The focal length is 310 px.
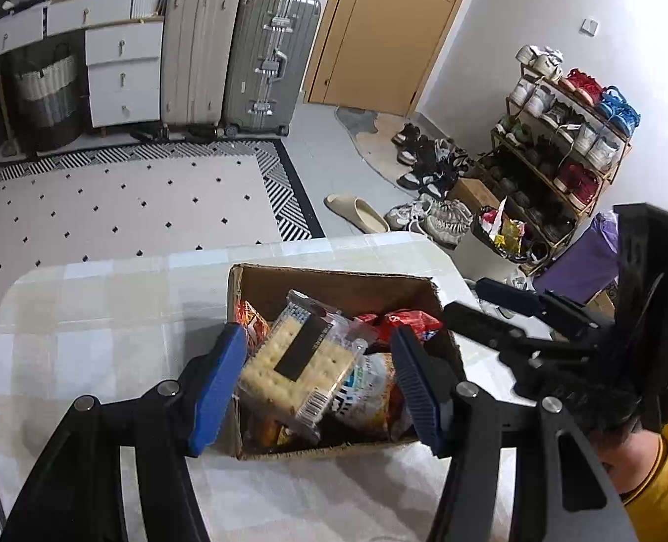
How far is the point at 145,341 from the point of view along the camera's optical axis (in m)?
0.308

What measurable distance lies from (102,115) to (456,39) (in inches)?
108.48

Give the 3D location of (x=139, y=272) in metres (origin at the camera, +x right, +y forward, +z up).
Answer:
(-0.265, 0.359, -0.005)

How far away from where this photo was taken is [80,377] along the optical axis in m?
0.248

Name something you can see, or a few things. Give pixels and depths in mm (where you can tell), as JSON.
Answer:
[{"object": "pale checked desk", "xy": [105, 315], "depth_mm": 305}, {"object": "cracker pack", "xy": [298, 365], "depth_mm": 223}, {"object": "cardboard box", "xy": [328, 281]}]

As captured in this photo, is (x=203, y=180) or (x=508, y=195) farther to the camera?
(x=508, y=195)

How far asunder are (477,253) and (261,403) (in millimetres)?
1052

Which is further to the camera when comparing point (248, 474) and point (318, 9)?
point (318, 9)

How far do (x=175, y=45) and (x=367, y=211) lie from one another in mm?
1178

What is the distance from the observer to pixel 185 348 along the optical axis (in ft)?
1.057

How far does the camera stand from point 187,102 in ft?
3.976

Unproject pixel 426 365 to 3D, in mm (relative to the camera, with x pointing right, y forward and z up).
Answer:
(31, 94, -31)

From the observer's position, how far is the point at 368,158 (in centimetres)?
174.5

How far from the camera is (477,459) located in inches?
2.13

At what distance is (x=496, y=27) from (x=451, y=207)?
5.648 feet

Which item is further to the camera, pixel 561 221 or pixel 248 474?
pixel 561 221

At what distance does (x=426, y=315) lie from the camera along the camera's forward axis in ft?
1.060

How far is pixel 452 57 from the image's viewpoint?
2.064m
